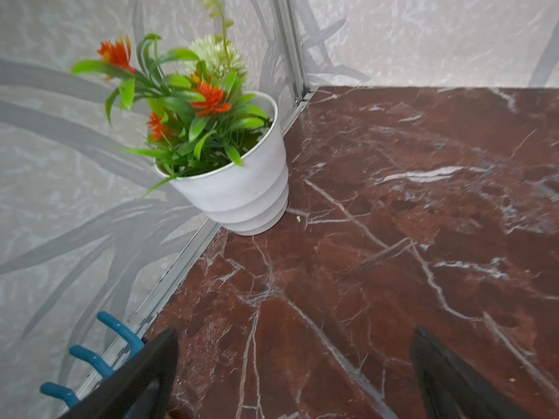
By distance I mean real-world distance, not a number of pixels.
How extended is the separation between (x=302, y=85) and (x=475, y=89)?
304 mm

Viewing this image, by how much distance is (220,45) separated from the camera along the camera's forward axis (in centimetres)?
20.7

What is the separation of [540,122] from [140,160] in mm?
491

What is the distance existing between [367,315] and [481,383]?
0.149 meters

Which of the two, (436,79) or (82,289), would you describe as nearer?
(82,289)

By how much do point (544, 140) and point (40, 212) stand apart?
0.538m

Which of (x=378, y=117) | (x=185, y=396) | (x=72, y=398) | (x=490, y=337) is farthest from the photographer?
(x=378, y=117)

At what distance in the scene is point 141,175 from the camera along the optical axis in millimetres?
303

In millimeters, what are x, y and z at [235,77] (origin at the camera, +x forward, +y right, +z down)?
(182, -33, -95)

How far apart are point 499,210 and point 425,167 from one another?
85 mm

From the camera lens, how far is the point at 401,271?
216mm

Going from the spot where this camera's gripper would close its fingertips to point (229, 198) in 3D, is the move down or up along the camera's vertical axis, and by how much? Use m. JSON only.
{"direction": "up", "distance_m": 0.059}

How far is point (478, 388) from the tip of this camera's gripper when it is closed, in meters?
0.060

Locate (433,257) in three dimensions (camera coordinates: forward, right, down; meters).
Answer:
(0.215, 0.146, 0.042)

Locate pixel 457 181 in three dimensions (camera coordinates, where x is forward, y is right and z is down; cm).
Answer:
(25.3, 20.1, -2.9)

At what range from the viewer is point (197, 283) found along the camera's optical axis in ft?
0.904

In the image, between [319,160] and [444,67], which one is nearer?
[319,160]

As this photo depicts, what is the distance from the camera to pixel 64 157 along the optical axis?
0.242 meters

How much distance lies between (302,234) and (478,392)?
21.6cm

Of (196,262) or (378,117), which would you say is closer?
(196,262)

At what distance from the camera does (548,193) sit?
0.216 metres

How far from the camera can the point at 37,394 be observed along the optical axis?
0.874 ft

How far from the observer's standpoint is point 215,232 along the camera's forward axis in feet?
1.026

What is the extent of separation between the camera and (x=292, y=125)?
0.410 meters

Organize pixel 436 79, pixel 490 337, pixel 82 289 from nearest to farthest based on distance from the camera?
pixel 490 337 < pixel 82 289 < pixel 436 79

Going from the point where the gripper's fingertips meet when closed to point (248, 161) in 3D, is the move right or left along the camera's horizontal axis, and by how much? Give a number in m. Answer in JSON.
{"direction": "left", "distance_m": 0.031}

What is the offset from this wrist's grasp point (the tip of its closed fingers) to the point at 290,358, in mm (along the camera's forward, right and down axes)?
(108, 4, 70)
